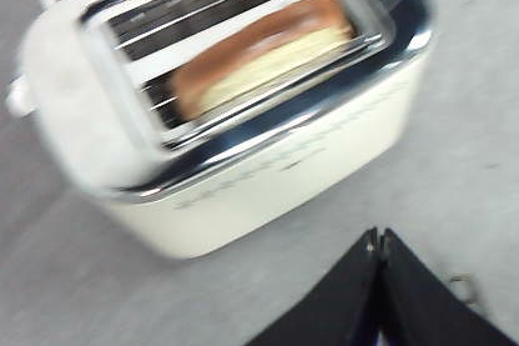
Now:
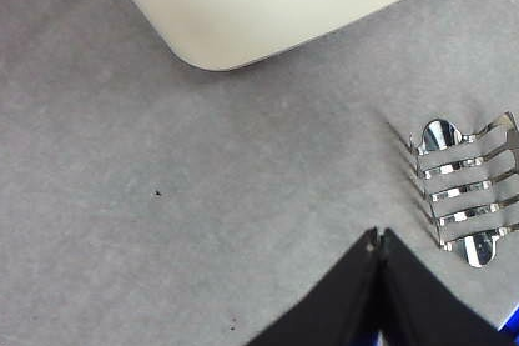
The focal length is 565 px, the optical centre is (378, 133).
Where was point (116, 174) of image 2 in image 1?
out of view
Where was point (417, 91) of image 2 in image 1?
hidden
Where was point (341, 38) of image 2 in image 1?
[307, 207]
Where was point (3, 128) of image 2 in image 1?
out of view
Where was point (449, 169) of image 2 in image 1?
hidden
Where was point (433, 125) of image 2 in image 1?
hidden
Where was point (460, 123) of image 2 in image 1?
hidden
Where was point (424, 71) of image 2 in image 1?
hidden
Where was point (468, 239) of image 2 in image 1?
out of view
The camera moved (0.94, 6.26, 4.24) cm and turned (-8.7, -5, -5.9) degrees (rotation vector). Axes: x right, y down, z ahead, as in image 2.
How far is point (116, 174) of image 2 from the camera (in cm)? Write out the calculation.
Same point in image 1: out of view, so can't triangulate
Depth: about 43.3 cm
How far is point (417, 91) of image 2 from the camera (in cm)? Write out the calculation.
Same point in image 1: hidden, so can't triangulate
Depth: about 46.1 cm
